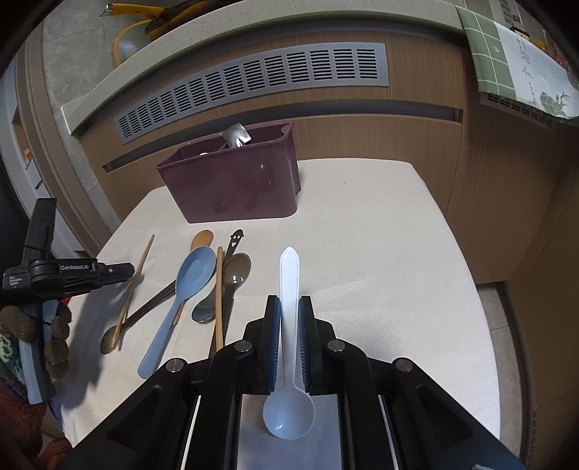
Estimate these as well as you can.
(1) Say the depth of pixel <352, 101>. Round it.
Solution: 31 cm
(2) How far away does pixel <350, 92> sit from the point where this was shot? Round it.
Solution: 29 cm
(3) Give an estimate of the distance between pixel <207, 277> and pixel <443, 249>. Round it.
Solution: 26 cm
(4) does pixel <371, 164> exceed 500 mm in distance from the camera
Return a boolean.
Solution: false
